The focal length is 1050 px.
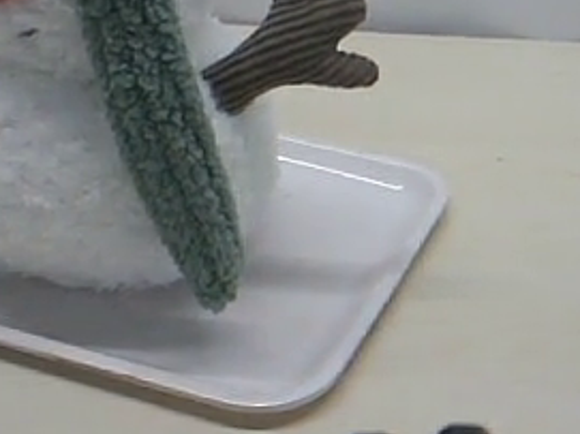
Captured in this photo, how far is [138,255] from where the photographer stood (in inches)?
16.18

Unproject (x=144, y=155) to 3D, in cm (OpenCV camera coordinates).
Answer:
(-4.9, -2.1, 36.5)

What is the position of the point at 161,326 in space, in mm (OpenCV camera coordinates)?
(-52, 44, 431)

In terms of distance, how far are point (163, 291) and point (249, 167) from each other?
0.226 feet

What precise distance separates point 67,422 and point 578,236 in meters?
0.249

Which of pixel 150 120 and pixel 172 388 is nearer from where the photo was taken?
pixel 150 120

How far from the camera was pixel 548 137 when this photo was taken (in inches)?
22.61

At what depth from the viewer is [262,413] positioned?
38.7 cm

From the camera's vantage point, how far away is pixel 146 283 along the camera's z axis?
0.427m

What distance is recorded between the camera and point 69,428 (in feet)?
1.265

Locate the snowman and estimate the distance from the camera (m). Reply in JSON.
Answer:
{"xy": [13, 157], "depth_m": 0.387}

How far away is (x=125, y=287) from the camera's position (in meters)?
0.432

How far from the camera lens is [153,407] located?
394 mm

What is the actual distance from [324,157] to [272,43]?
15.2cm

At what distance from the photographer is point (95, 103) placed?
15.12 inches

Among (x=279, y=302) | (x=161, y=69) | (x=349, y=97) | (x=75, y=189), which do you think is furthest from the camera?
(x=349, y=97)

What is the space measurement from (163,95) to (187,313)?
115 millimetres

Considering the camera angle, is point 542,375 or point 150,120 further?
point 542,375
